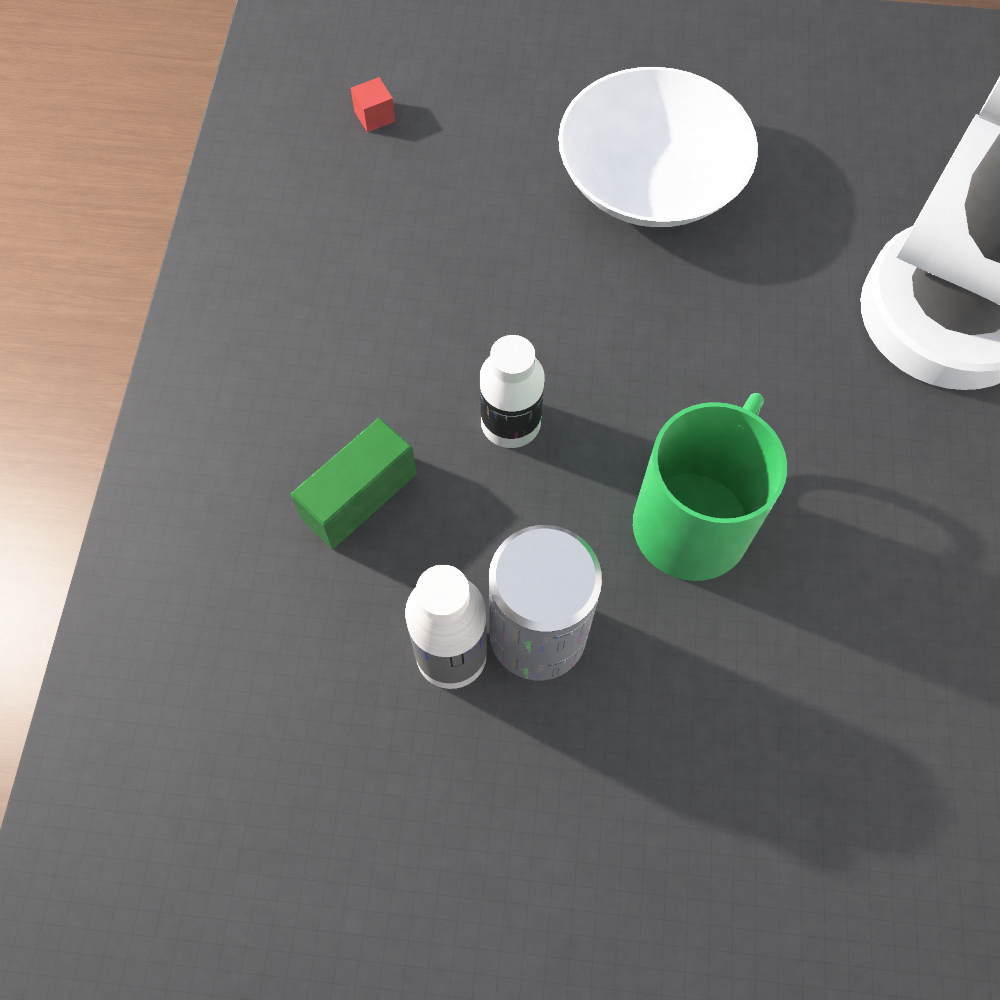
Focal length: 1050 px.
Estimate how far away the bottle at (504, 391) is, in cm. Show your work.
Physical size ≈ 4.3 cm
Edge pixels: (480, 391), (543, 391)
Apparent size = 543 - 480 = 63 px
Distance = focal length · physical size / apparent size = 1050 · 4.3 / 63 = 71.7 cm
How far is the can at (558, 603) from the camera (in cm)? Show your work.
Physical size ≈ 6.2 cm
Edge pixels: (489, 603), (596, 603)
Apparent size = 596 - 489 = 107 px
Distance = focal length · physical size / apparent size = 1050 · 6.2 / 107 = 60.8 cm
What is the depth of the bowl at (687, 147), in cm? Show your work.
Physical size ≈ 15.8 cm
Edge pixels: (559, 147), (757, 147)
Apparent size = 757 - 559 = 198 px
Distance = focal length · physical size / apparent size = 1050 · 15.8 / 198 = 83.8 cm
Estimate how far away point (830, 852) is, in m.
0.666
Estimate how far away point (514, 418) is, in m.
0.738
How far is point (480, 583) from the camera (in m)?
0.738
